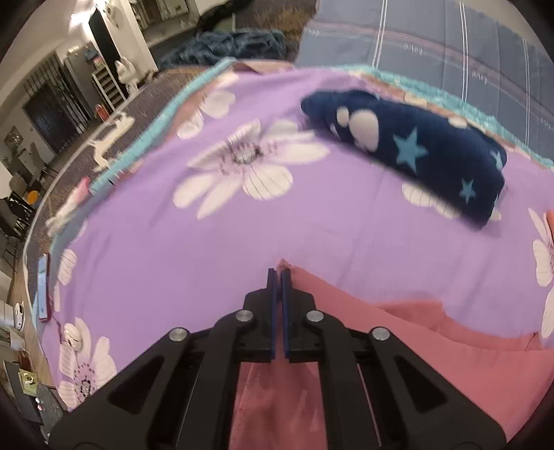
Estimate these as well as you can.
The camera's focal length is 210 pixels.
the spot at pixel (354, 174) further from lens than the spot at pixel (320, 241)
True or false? true
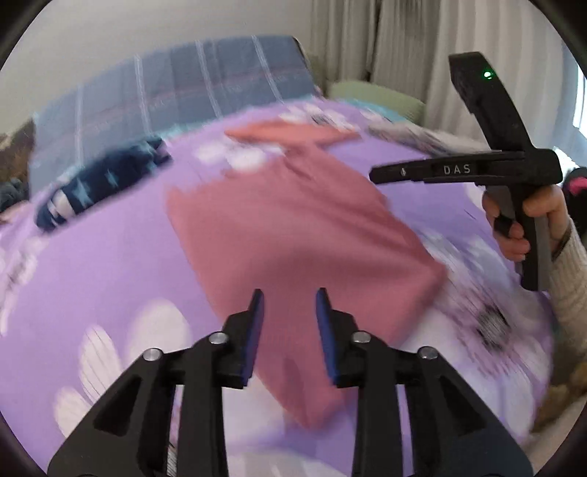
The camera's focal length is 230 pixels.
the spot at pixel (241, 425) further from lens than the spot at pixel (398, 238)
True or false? false
